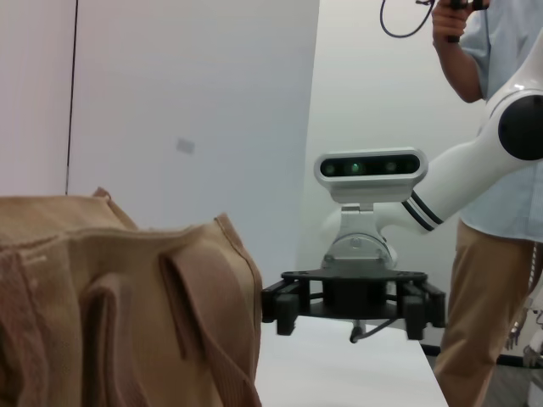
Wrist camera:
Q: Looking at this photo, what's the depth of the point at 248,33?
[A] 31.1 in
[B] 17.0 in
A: A
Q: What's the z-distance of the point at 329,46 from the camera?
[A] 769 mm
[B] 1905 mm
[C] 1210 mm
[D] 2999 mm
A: B
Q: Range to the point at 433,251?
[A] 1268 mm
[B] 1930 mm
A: B
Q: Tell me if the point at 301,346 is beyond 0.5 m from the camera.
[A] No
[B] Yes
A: B
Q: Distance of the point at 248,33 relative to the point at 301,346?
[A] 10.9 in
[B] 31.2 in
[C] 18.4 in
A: C
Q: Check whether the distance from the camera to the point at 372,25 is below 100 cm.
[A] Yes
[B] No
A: B
